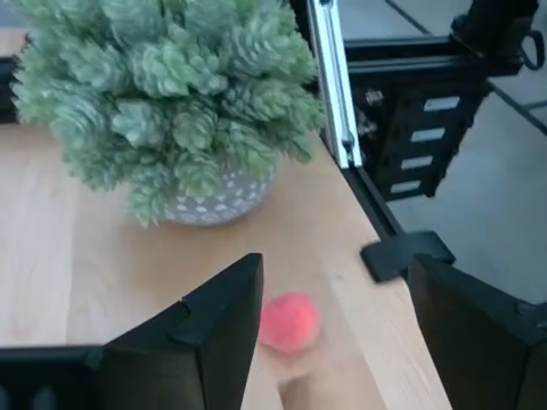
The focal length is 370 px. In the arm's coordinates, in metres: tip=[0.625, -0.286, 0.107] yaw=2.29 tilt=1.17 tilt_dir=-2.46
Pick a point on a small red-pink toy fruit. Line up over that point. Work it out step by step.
Small red-pink toy fruit: at (288, 321)
Where the gripper would land: (308, 393)
Error right in the image ≈ -0.012 m
Error up in the image ≈ 0.025 m
Image right, in the arm's axes = (cos(yaw), sin(yaw)) = (cos(2.29), sin(2.29)) = (-0.659, 0.752)
Image up, in the arm's axes = (-sin(yaw), cos(yaw)) = (-0.752, -0.659)
Move = error right × image right + error up × image up = -0.012 × (-0.659, 0.752) + 0.025 × (-0.752, -0.659) = (-0.011, -0.025) m
Target = tip + move = (0.625, -0.286) + (-0.011, -0.025) = (0.614, -0.311) m
Distance to move = √((-0.011)² + (-0.025)²) = 0.027 m
Lined up before moving (within 0.02 m)? 0.027 ≥ 0.02, so no
